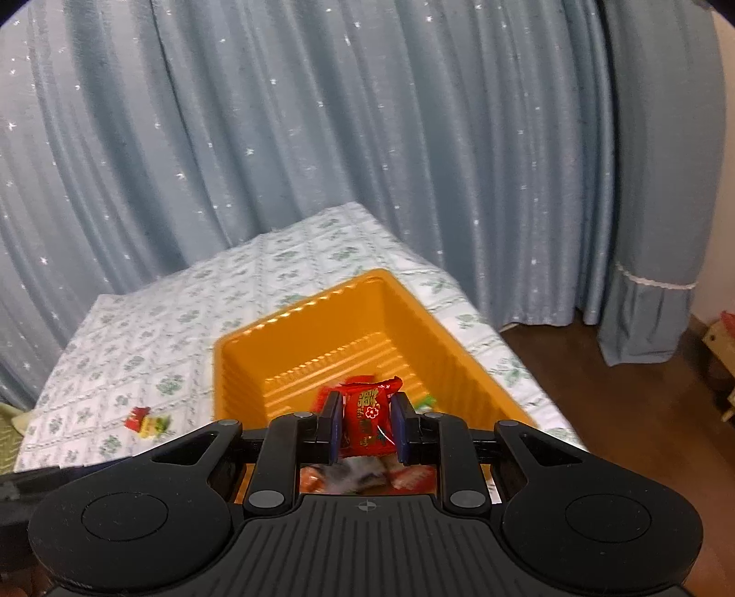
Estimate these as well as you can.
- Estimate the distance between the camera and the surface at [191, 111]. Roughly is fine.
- 614 mm
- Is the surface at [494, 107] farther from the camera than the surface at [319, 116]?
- yes
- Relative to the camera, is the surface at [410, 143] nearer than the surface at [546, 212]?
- yes
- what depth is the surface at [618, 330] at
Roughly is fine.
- 1052 mm
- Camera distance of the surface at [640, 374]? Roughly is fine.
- 1029 mm
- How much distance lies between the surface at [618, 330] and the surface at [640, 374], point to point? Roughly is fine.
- 216 mm
